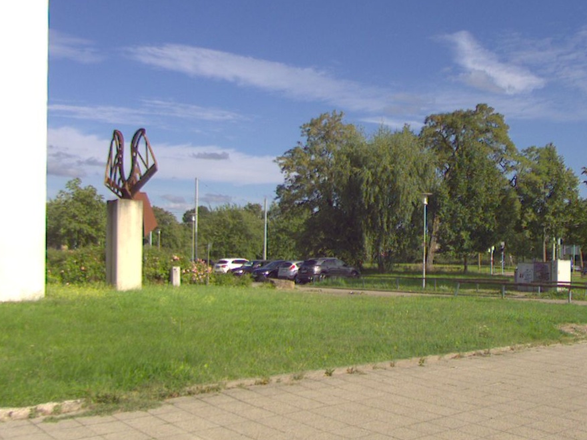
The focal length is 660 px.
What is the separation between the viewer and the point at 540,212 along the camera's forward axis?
5599cm

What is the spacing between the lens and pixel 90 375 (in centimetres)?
643

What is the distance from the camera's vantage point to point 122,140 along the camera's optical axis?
18.6 meters

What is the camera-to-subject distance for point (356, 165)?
47.9m

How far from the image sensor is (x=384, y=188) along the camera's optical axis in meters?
45.8

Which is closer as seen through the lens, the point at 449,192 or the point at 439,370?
the point at 439,370

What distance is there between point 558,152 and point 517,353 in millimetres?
52785

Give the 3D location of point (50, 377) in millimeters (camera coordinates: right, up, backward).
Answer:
(-2319, -1457, -6426)

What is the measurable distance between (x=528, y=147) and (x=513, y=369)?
2023 inches

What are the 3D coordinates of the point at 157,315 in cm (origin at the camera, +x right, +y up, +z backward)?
(-234, -161, -1159)

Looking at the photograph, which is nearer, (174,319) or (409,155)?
(174,319)

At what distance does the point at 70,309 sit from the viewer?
12.0 m

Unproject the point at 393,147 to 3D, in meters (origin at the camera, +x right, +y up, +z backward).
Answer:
(7.00, 4.85, -46.01)

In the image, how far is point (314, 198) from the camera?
199 feet

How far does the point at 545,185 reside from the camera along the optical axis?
54.8m

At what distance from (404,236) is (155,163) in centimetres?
3212

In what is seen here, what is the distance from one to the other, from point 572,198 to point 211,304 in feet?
157

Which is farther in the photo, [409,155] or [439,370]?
[409,155]

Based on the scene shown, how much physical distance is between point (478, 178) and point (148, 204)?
1250 inches

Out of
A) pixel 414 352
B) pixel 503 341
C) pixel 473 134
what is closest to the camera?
pixel 414 352

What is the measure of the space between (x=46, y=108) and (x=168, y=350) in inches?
350

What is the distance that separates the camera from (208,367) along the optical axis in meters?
7.07

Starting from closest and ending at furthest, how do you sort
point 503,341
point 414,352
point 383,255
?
point 414,352, point 503,341, point 383,255
